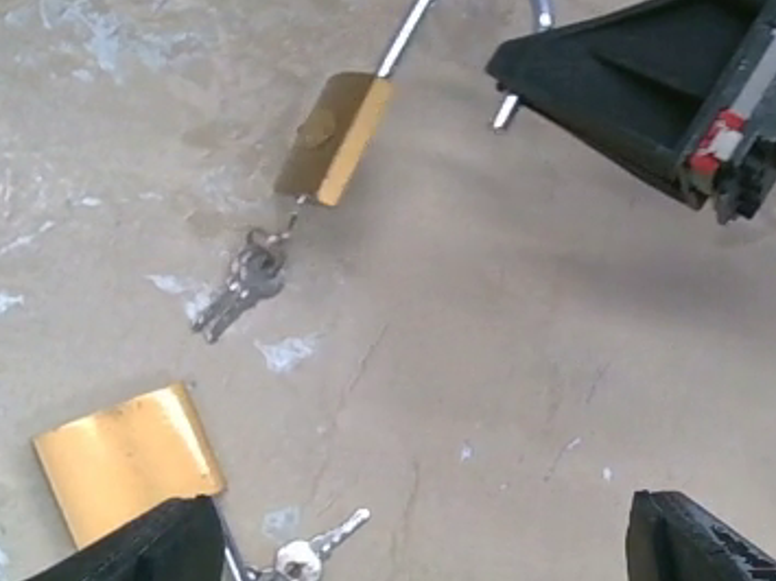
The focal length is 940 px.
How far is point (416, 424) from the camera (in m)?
0.403
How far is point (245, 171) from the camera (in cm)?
39.3
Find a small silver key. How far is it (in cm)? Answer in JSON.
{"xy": [254, 280], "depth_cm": 38.6}
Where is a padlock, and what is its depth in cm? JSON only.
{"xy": [337, 127], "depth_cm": 35.6}
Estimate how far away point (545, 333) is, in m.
0.436
